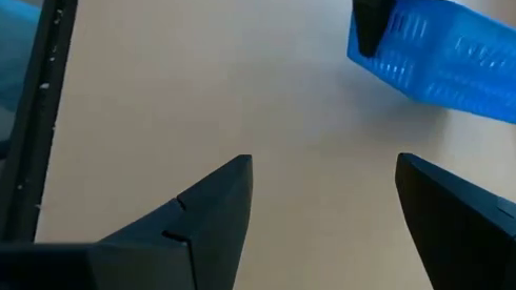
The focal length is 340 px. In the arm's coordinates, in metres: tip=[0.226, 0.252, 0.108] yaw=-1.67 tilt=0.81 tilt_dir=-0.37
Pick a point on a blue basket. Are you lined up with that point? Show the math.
Blue basket: pixel (468, 65)
Where the gripper would land, going straight down: (266, 222)
Error right in the picture ≈ 0.107 m
Error up in the picture ≈ 0.087 m
Picture right, in the arm's axes = (cos(yaw), sin(yaw)) = (cos(-1.67), sin(-1.67)) = (-0.099, -0.995)
Picture up, in the arm's axes = (-sin(yaw), cos(yaw)) = (0.995, -0.099)
Move = error right * picture right + error up * picture up = 0.107 * (-0.099, -0.995) + 0.087 * (0.995, -0.099) = (0.076, -0.115) m
Target = tip + move = (0.226, 0.252) + (0.076, -0.115) = (0.302, 0.137) m
Length of the move = sqrt(0.076^2 + (-0.115)^2) = 0.138 m
Lined up (within 0.02 m)? 0.138 >= 0.02, so no
